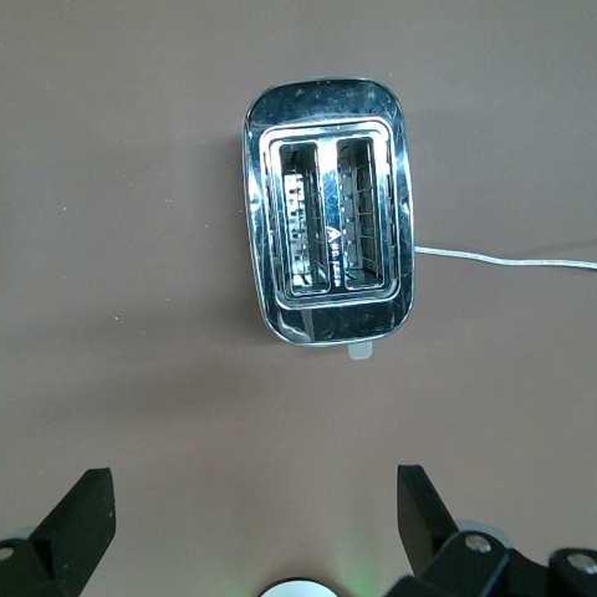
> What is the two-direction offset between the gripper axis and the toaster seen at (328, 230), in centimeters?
5.2 cm to the right, 9.1 cm up.
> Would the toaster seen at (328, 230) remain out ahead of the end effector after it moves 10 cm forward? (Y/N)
Y.
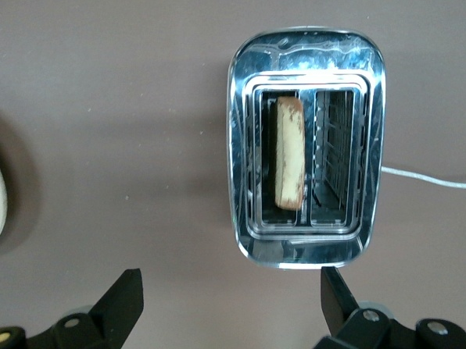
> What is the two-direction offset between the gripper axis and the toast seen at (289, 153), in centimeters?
4.4 cm to the right, 5.6 cm up.
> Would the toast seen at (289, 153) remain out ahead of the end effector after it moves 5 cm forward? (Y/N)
Y.
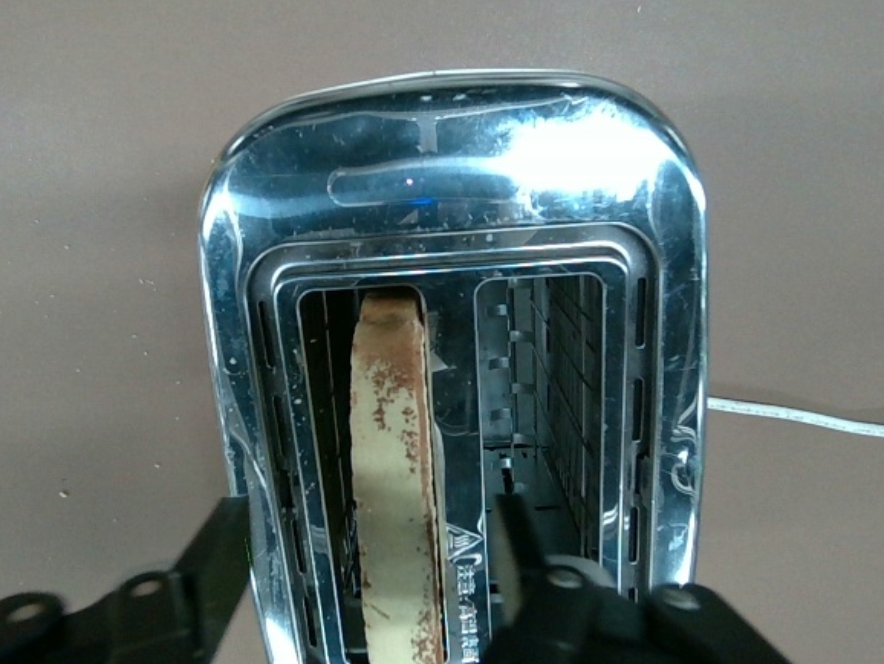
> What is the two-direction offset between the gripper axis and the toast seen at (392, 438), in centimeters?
0.6 cm to the right, 3.0 cm up.
